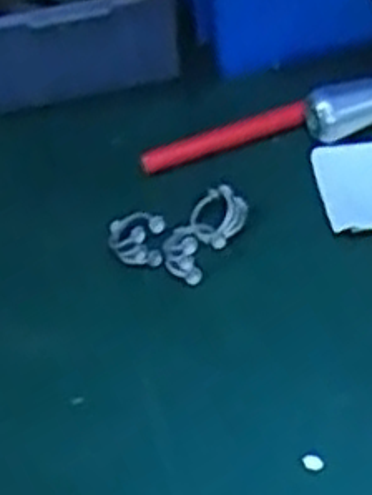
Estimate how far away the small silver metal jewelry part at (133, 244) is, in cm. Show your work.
Edges: (108, 227), (166, 227)
Actual size ≈ 2.3 cm
Apparent size = 166 − 108 = 58 px
Focal length ≈ 1060 px
Distance from the camera = focal length × actual size / apparent size = 1060 × 2.3 / 58 = 42.0 cm
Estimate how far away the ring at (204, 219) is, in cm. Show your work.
Edges: (239, 194), (198, 240)
Actual size ≈ 2.5 cm
Apparent size = √((239 − 198)² + (240 − 194)²) = 62 px
Distance from the camera = focal length × actual size / apparent size = 1060 × 2.5 / 62 = 42.7 cm
